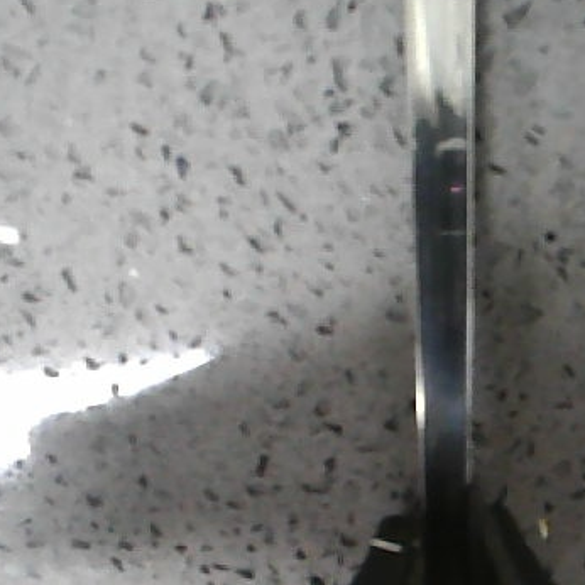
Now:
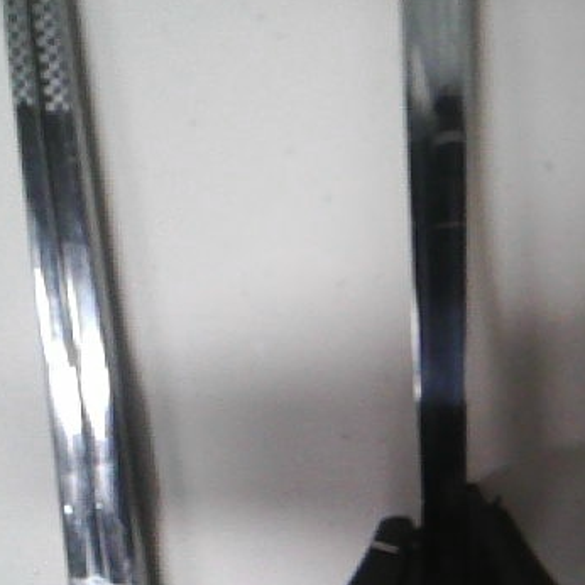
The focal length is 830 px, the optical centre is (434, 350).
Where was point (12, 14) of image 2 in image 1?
out of view
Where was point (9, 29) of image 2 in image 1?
out of view
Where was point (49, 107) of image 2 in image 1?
out of view
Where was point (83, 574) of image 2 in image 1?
out of view
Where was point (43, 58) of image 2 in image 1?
out of view
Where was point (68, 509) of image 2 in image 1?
out of view
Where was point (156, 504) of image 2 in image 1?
out of view
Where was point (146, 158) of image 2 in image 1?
out of view
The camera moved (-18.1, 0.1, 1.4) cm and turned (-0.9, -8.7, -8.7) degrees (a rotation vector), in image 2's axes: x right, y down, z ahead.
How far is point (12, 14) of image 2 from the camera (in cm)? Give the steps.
In image 1: out of view, so can't triangulate
Estimated depth: about 11.1 cm
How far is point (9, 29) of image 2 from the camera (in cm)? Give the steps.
In image 1: out of view, so can't triangulate
Estimated depth: about 11.2 cm
